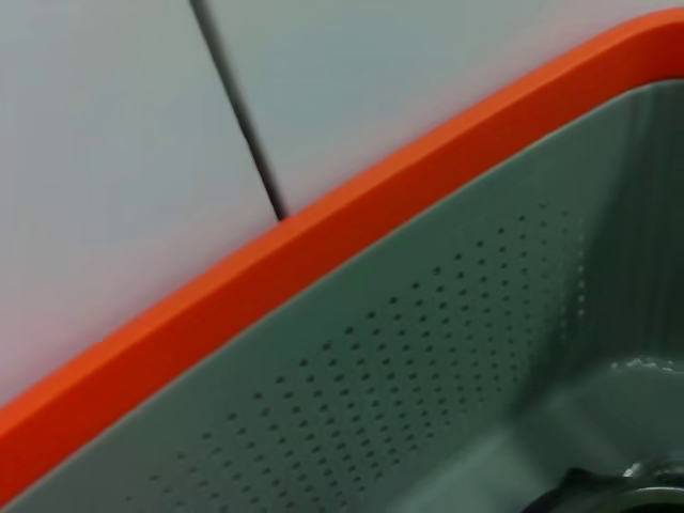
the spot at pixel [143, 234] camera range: 18.6 cm
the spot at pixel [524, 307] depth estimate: 28.3 cm
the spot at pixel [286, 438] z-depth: 24.5 cm
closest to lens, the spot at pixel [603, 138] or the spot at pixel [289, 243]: the spot at pixel [289, 243]
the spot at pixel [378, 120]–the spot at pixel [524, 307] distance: 12.3 cm
